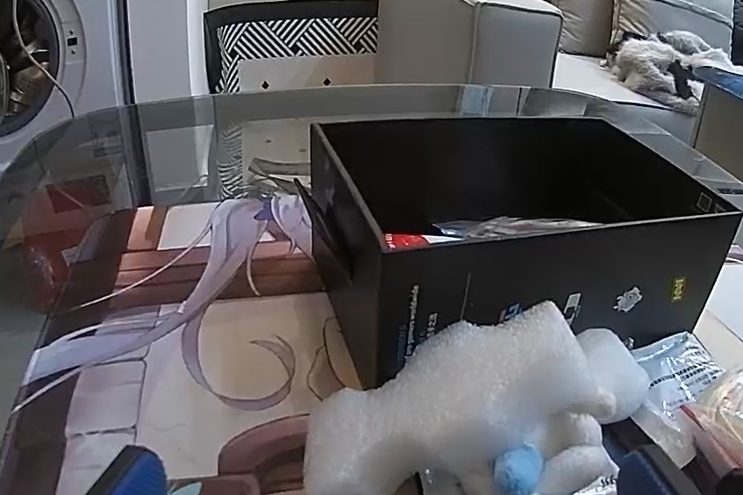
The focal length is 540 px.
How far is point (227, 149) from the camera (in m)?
0.425
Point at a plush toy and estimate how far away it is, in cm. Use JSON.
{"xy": [507, 408], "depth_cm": 14.1}
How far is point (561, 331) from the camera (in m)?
0.147
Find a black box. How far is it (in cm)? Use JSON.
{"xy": [639, 274], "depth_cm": 20.9}
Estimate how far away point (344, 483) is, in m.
0.155
